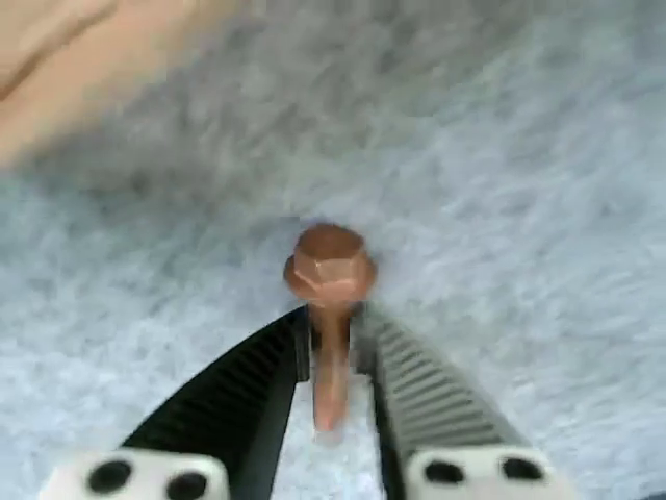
What is the depth value of the copper hex-head bolt seen at 330,273 (millimetres)? Format: JSON
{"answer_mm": 101}
point 229,109 or point 37,356 nearer to camera
Format: JSON
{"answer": "point 229,109"}
Which object lies further away from the lens, point 430,367 or point 629,347? Format: JSON
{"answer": "point 629,347"}
Are the camera and point 261,298 separated by more than 80 millimeters? Format: JSON
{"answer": true}
How far away from the viewer does point 255,277 sit (millimetres)? Format: JSON
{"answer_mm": 115}
Give an estimate of the distance between the copper hex-head bolt seen at 330,273 and point 430,367. (in millimetres) Format: JSON
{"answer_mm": 28}
Depth reading at point 417,147 (millimetres)? Format: JSON
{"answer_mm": 95}
